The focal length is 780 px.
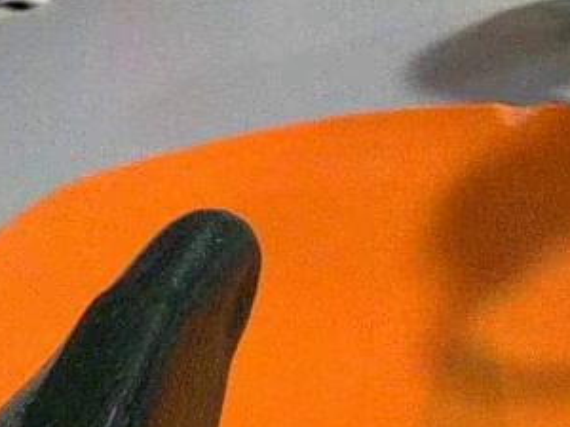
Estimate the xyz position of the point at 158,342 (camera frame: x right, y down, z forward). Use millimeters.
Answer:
(-11, 12, 73)

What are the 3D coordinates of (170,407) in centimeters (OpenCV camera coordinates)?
(-1.0, 1.8, 7.3)

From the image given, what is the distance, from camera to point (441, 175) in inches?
9.90

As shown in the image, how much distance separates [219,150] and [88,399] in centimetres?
23.6

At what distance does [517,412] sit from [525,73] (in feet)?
0.600

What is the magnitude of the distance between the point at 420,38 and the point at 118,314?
1.035ft

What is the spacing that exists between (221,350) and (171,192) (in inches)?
7.72

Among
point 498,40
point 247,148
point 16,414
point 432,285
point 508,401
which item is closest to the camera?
point 16,414

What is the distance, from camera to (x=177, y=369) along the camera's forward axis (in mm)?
74

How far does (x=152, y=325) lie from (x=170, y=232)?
2.2 centimetres

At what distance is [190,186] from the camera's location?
28.5 cm

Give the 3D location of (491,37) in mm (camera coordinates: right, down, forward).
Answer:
(96, -82, 348)

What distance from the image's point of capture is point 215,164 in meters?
0.293

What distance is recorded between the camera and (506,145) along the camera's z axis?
253 millimetres

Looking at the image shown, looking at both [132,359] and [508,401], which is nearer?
[132,359]

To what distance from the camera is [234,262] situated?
9.5 cm

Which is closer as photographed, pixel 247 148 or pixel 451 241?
pixel 451 241

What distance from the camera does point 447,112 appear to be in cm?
27.8

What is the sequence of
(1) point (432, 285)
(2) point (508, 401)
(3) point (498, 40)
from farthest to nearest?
(3) point (498, 40) → (1) point (432, 285) → (2) point (508, 401)

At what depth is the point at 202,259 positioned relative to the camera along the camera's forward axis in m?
0.089

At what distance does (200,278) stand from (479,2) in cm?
33.9

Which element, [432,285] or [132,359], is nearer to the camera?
[132,359]

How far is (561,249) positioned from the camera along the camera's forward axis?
0.673 ft
